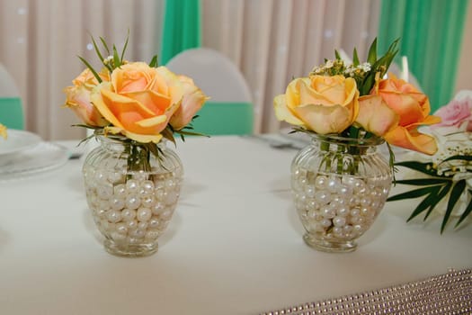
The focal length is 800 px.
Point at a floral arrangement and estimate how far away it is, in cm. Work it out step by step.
Position in the image: (359, 103)
Edge pixels: (278, 95), (438, 117)
Span in the image = sqrt((438 - 278)^2 + (117 - 95)^2) = 162 px
True span ≈ 15.9 cm
Distance from the camera = focal length * true span / span in the image = 800 * 15.9 / 162 = 78.5 cm
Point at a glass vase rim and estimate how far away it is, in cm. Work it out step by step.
Position in the image: (348, 139)
Edge pixels: (309, 136), (383, 142)
Span in the image = sqrt((383 - 309)^2 + (142 - 136)^2) = 74 px
True span ≈ 7.5 cm
Distance from the camera = focal length * true span / span in the image = 800 * 7.5 / 74 = 81.1 cm
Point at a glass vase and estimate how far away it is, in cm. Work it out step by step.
Position in the image: (131, 193)
Edge pixels: (129, 139), (135, 256)
Span in the image = sqrt((135 - 129)^2 + (256 - 139)^2) = 117 px
True span ≈ 11.2 cm
Distance from the camera = focal length * true span / span in the image = 800 * 11.2 / 117 = 76.6 cm
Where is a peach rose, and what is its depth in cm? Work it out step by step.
Position in the image: (138, 100)
Edge pixels: (96, 107), (183, 92)
Span in the image = sqrt((183 - 96)^2 + (107 - 92)^2) = 88 px
True span ≈ 8.1 cm
Distance from the camera = focal length * true span / span in the image = 800 * 8.1 / 88 = 73.6 cm
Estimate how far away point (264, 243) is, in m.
0.852
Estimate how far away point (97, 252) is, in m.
0.793
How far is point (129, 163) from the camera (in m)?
0.769
